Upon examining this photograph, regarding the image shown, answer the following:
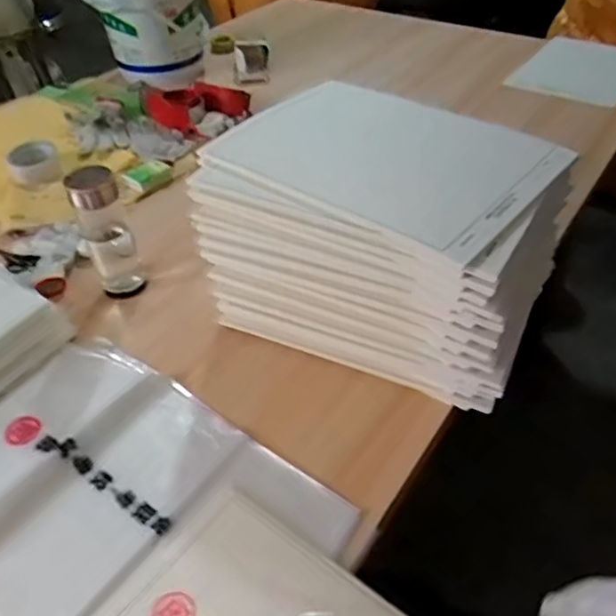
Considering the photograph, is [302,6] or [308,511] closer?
[308,511]

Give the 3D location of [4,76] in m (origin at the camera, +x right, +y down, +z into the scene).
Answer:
(-0.719, -0.551, 1.444)

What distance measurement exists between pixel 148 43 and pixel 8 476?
104.3 cm

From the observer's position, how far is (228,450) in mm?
677

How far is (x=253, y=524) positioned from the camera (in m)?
0.610

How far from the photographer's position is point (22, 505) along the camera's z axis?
2.172 ft

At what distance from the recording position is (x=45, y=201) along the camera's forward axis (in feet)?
3.600

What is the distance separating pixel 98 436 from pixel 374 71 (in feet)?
3.967

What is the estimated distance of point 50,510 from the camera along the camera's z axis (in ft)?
2.151

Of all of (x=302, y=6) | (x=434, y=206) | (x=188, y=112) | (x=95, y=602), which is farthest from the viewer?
(x=302, y=6)

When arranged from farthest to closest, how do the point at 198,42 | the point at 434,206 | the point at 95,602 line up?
the point at 198,42, the point at 434,206, the point at 95,602

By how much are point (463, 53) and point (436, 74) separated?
0.089 meters

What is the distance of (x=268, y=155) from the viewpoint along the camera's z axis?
3.038 ft

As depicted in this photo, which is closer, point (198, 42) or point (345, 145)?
point (345, 145)

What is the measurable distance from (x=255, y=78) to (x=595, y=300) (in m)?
1.109

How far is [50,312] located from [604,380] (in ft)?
4.624

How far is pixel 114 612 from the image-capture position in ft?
1.855

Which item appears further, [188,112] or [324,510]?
[188,112]

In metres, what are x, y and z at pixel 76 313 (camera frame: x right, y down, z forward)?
(-0.334, 0.007, 0.883)

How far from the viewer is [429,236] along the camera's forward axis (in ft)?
2.953

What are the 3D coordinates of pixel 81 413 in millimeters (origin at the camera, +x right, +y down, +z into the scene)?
(-272, 127, 739)

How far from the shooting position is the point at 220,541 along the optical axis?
1.972 feet

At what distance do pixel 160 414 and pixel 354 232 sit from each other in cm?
32.6
